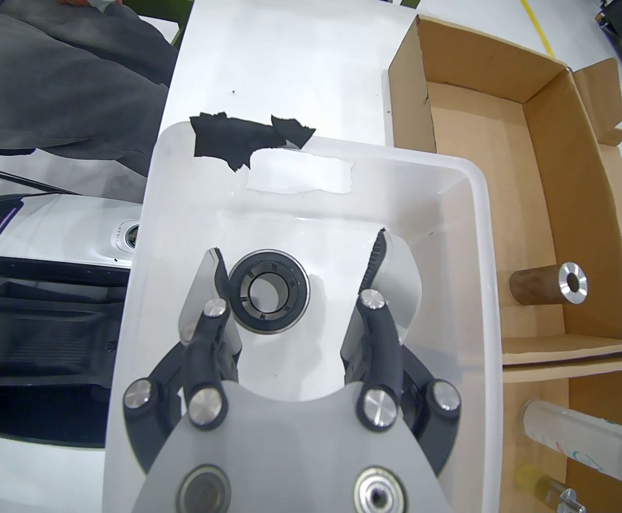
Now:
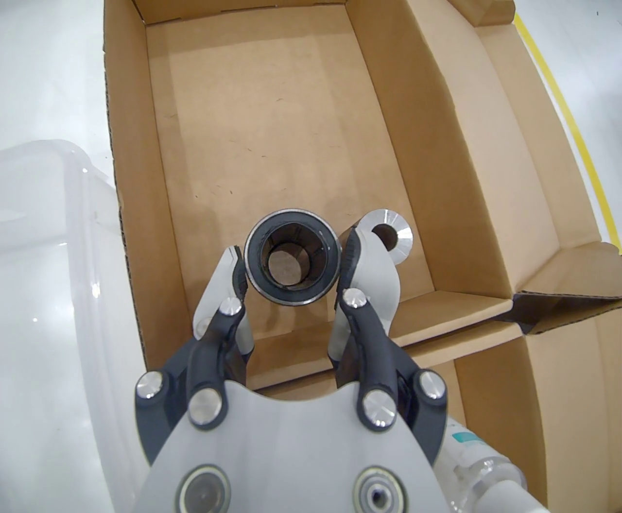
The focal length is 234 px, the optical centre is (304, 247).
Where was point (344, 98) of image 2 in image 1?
[521, 173]
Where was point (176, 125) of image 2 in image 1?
hidden
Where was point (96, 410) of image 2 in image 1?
[494, 345]
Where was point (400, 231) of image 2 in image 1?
[580, 281]
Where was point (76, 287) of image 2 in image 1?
[485, 260]
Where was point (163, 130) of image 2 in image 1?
hidden
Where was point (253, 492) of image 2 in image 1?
on the gripper
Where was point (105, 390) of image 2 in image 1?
[493, 333]
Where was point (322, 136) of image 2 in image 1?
[506, 196]
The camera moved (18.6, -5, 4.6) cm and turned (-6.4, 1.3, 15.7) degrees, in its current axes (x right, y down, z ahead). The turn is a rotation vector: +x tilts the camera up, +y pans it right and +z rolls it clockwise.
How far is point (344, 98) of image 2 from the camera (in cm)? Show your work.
Match in image 1: (521, 173)
Lens distortion: too large to triangulate
Estimated depth: about 21.3 cm
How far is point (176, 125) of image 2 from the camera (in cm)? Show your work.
Match in image 1: hidden, so can't triangulate
Estimated depth: about 19.3 cm
